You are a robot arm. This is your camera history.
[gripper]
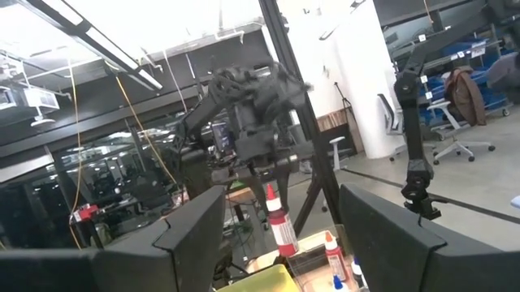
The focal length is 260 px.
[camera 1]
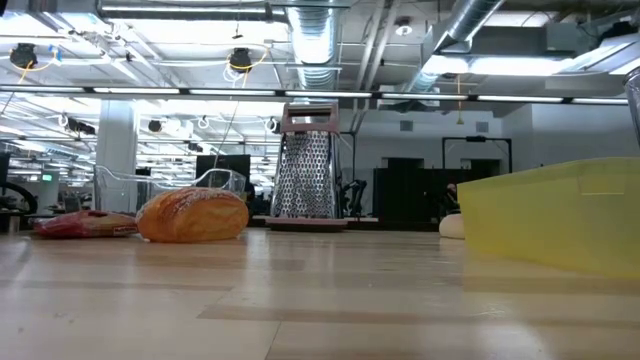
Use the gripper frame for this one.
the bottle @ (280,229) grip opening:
1.3 inches
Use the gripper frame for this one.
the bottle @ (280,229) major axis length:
5.0 inches
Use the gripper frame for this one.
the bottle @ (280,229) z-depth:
17.2 inches
